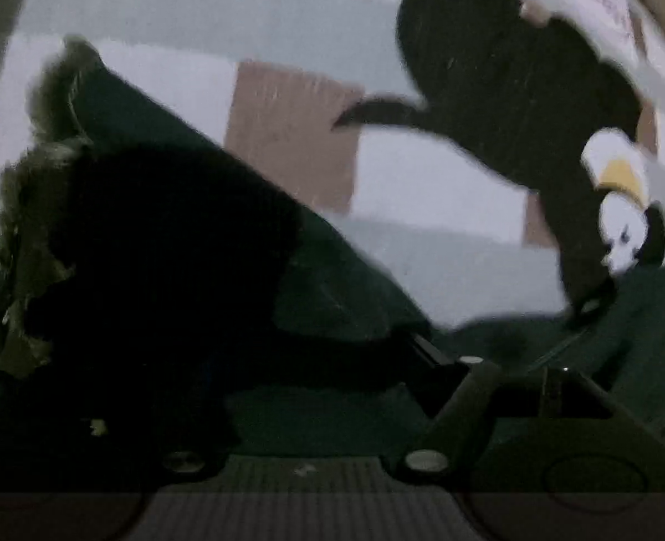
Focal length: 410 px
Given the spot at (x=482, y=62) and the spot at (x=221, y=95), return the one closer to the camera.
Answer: spot at (x=221, y=95)
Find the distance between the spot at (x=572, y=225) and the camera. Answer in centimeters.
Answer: 31
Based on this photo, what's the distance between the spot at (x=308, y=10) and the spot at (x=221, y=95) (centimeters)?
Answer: 7
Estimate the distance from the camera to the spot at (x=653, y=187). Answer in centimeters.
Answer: 38
